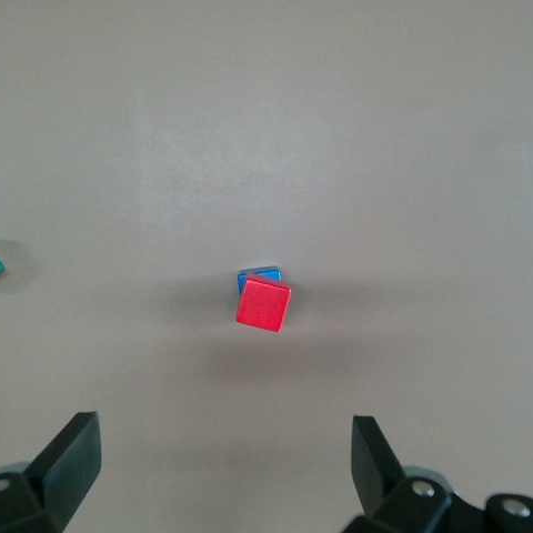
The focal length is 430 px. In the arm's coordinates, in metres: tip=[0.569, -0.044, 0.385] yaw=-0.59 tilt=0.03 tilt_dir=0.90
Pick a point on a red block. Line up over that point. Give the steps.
Red block: pixel (267, 297)
Going straight down, the gripper lands at: (244, 301)
Offset right in the image ≈ 0.023 m
Offset up in the image ≈ 0.005 m
Image right, in the arm's axes = (cos(yaw), sin(yaw)) = (cos(-0.59), sin(-0.59)) = (0.831, -0.556)
Image up, in the arm's axes = (-sin(yaw), cos(yaw)) = (0.556, 0.831)
Move = offset right · image right + offset up · image up = 0.023 · (0.831, -0.556) + 0.005 · (0.556, 0.831) = (0.022, -0.009) m
Goal = tip + move = (0.569, -0.044) + (0.022, -0.009) = (0.591, -0.053) m
Length of the move = √(0.022² + (-0.009)²) = 0.024 m
Lined up before the move (within 0.02 m)? 0.024 ≥ 0.02, so no
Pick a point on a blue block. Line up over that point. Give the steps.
Blue block: pixel (271, 272)
Going straight down, the gripper lands at: (244, 301)
Offset right in the image ≈ 0.030 m
Offset up in the image ≈ 0.026 m
Image right, in the arm's axes = (cos(yaw), sin(yaw)) = (cos(-0.59), sin(-0.59)) = (0.831, -0.556)
Image up, in the arm's axes = (-sin(yaw), cos(yaw)) = (0.556, 0.831)
Move = offset right · image right + offset up · image up = 0.030 · (0.831, -0.556) + 0.026 · (0.556, 0.831) = (0.039, 0.005) m
Goal = tip + move = (0.569, -0.044) + (0.039, 0.005) = (0.608, -0.039) m
Length of the move = √(0.039² + 0.005²) = 0.039 m
Lined up before the move (within 0.02 m)? 0.039 ≥ 0.02, so no
